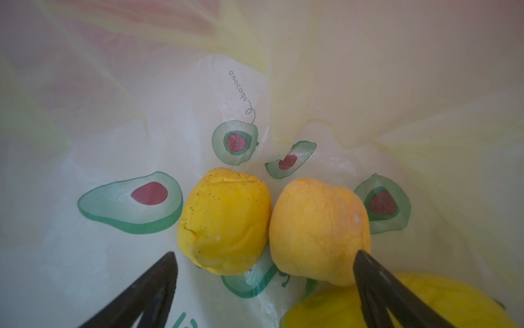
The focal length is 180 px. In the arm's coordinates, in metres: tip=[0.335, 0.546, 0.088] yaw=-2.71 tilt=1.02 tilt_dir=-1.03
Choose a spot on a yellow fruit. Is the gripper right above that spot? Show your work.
Yellow fruit: pixel (223, 221)
Going straight down, the gripper lands at: (270, 263)
Offset right in the image ~ -0.026 m
Offset up in the image ~ 0.021 m
Image right, in the arm's axes = (cos(yaw), sin(yaw)) = (cos(-2.71), sin(-2.71)) = (-0.908, -0.418)
Image up, in the arm's axes = (-sin(yaw), cos(yaw)) = (0.418, -0.908)
Move = offset right * image right + offset up * image up = -0.026 * (-0.908, -0.418) + 0.021 * (0.418, -0.908) = (0.032, -0.008) m
Goal = tip + move = (0.335, 0.546) + (0.032, -0.008) = (0.367, 0.538) m
Distance to move = sqrt(0.032**2 + (-0.008)**2) = 0.033 m
Lined up (within 0.02 m)? 0.033 >= 0.02, so no
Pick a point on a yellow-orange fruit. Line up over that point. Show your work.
Yellow-orange fruit: pixel (318, 231)
Going straight down, the gripper lands at: (270, 263)
Offset right in the image ~ 0.031 m
Offset up in the image ~ 0.013 m
Image right, in the arm's axes = (cos(yaw), sin(yaw)) = (cos(-2.71), sin(-2.71)) = (-0.908, -0.418)
Image up, in the arm's axes = (-sin(yaw), cos(yaw)) = (0.418, -0.908)
Move = offset right * image right + offset up * image up = 0.031 * (-0.908, -0.418) + 0.013 * (0.418, -0.908) = (-0.023, -0.025) m
Goal = tip + move = (0.335, 0.546) + (-0.023, -0.025) = (0.312, 0.521) m
Distance to move = sqrt((-0.023)**2 + (-0.025)**2) = 0.034 m
Lined up to begin with (within 0.02 m)? 0.034 >= 0.02, so no
